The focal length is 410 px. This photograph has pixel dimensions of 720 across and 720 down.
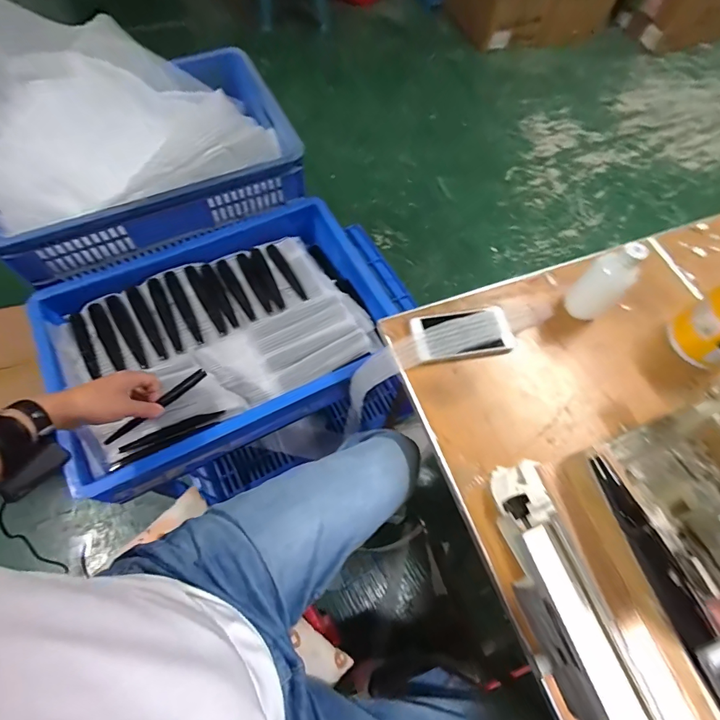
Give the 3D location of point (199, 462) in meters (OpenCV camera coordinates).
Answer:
(-0.292, 0.187, 0.740)

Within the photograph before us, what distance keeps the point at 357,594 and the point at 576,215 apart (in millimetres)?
1629

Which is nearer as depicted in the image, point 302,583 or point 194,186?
point 302,583

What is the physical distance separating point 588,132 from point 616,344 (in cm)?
182.6

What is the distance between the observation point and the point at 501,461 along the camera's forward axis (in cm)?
57.6

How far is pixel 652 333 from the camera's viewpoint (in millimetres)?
676

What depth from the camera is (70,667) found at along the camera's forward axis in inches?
9.63

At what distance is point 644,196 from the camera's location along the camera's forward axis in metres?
1.784

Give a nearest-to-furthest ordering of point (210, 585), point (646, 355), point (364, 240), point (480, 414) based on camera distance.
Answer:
point (210, 585)
point (480, 414)
point (646, 355)
point (364, 240)

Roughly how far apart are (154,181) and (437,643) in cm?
114.7

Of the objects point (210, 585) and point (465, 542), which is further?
point (465, 542)

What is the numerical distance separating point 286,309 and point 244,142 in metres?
0.299

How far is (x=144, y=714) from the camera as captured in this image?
26.6 cm

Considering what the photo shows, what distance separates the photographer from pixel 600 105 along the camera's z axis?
214.4 centimetres

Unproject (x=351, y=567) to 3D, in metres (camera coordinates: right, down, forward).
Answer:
(-0.024, 0.563, 1.105)

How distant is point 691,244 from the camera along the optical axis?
74.8 centimetres

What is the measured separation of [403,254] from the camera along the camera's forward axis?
1595 mm

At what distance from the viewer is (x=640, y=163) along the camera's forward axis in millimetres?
1859

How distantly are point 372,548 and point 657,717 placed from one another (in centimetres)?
90.0

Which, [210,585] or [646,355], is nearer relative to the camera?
[210,585]

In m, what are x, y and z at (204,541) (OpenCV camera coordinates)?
(-0.201, 0.234, 0.525)

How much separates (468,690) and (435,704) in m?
0.071

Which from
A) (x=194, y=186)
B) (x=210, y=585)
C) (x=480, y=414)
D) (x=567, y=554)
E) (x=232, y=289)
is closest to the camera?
(x=567, y=554)
